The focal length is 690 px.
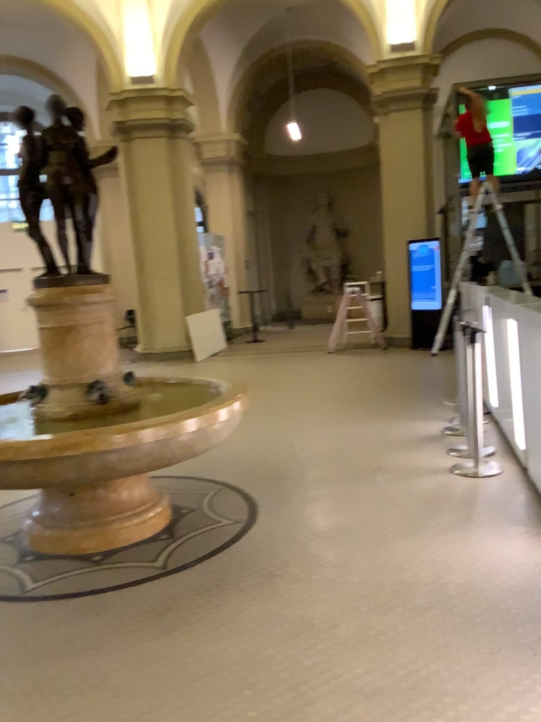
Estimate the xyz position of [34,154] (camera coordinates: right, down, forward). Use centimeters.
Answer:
(-137, -119, 404)

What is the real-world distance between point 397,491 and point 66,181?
2798mm

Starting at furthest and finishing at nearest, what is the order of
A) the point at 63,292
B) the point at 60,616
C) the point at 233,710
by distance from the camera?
the point at 63,292 > the point at 60,616 > the point at 233,710

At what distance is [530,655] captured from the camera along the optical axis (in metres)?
2.56

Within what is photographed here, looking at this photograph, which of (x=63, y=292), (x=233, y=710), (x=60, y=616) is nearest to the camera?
(x=233, y=710)

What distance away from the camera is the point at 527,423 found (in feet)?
13.2

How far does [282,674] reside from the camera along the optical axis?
256 centimetres

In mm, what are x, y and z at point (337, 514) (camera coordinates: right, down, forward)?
(408, 929, 4158)

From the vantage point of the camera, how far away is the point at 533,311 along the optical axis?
3.92m

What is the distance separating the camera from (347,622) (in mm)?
2911

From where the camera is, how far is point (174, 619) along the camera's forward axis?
3056mm

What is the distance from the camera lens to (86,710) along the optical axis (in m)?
2.44

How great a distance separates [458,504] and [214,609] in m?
1.77

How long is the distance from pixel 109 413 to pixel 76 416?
0.64 ft

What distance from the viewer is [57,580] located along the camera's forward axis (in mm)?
3551

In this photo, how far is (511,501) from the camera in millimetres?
4130

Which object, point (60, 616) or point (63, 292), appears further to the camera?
point (63, 292)

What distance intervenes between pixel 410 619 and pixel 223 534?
1390mm

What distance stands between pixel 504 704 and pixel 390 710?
0.39 meters

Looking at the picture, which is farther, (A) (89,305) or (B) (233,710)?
(A) (89,305)

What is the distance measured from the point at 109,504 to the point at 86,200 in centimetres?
181

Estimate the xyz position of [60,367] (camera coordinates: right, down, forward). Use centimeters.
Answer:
(-122, 4, 404)

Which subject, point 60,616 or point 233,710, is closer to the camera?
point 233,710
